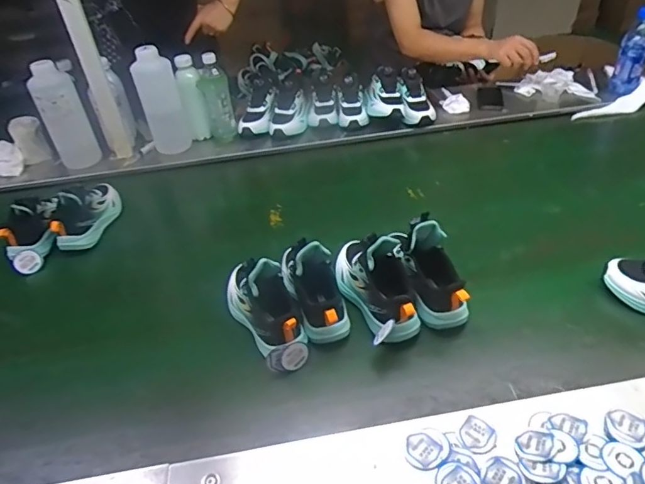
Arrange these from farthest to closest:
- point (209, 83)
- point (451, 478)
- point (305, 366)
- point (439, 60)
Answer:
1. point (439, 60)
2. point (209, 83)
3. point (305, 366)
4. point (451, 478)

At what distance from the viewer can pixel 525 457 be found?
554 millimetres

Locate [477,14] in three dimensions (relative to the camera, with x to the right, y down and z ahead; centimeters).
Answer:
(50.7, -74.6, 155.2)

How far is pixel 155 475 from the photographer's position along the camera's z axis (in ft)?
1.912

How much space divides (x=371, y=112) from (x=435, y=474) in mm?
876

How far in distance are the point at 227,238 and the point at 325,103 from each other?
0.466m

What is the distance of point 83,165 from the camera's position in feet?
3.776

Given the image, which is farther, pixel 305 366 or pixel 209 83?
pixel 209 83

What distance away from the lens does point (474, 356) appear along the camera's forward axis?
0.700m

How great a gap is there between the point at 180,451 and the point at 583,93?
126.8 centimetres

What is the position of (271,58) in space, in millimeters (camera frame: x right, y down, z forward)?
(-214, -776, 2009)

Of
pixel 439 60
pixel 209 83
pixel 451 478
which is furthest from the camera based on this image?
pixel 439 60

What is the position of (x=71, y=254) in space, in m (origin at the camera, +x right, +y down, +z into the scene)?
(-0.495, 0.024, 0.935)

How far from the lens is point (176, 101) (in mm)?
1138

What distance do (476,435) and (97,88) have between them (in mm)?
1072

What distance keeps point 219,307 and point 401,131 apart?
65.4 cm

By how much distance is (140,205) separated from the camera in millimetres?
1063

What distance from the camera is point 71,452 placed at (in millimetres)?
636

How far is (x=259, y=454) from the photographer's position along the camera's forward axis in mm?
595

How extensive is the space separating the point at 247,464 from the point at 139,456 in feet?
0.483

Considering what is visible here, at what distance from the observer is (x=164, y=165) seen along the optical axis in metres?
1.155

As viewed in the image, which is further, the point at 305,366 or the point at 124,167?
the point at 124,167

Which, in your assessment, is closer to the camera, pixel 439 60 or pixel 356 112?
pixel 356 112
